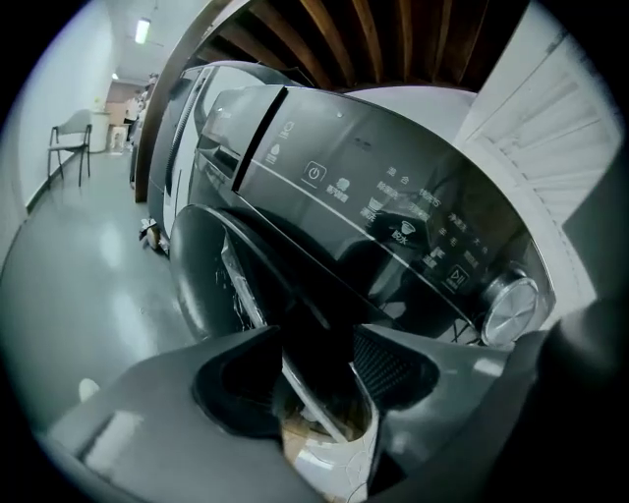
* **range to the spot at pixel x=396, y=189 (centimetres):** 8.9
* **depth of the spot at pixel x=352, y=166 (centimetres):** 9.7
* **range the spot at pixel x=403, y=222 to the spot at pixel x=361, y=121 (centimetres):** 8.2
